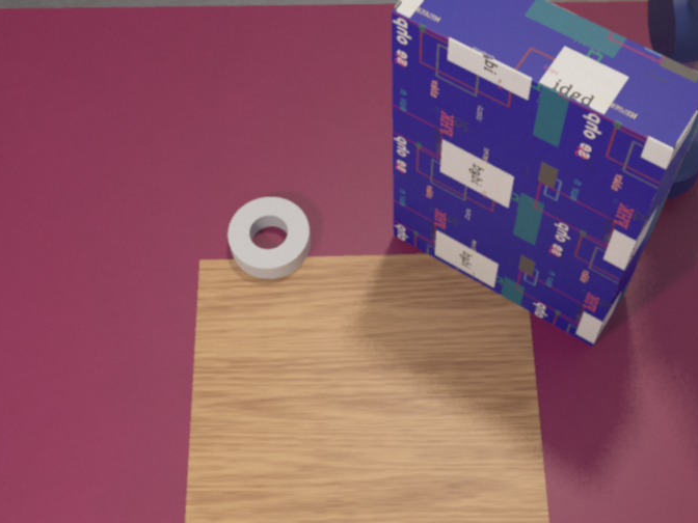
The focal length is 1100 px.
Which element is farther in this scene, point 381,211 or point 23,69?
point 23,69

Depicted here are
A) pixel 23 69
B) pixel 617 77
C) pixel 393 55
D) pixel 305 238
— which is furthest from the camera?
pixel 23 69

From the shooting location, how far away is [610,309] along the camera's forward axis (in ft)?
2.707

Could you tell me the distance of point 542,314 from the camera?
34.25 inches

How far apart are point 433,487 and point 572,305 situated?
172 mm

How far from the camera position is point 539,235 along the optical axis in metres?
0.771

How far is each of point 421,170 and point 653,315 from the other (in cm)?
23.2

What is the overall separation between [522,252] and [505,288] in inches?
2.83

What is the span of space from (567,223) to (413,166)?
4.94 inches

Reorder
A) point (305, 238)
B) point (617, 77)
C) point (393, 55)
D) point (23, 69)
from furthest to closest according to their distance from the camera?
point (23, 69) > point (305, 238) > point (393, 55) > point (617, 77)

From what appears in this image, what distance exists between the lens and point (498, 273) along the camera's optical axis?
0.858 meters

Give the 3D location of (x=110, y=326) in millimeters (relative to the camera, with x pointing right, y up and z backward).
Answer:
(-193, -53, -889)

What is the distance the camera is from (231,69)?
1000 millimetres

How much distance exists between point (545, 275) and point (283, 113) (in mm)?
297

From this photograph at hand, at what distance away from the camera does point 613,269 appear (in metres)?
0.749

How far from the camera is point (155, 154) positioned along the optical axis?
0.962m

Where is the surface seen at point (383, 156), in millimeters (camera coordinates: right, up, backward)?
(30, 91, -952)

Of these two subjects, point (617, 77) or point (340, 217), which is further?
point (340, 217)

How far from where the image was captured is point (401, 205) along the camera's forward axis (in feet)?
2.832

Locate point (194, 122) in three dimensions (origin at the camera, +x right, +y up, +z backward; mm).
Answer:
(-137, 123, -975)

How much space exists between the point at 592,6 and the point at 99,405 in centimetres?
56.8

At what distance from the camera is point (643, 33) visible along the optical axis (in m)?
1.000

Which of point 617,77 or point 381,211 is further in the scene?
point 381,211
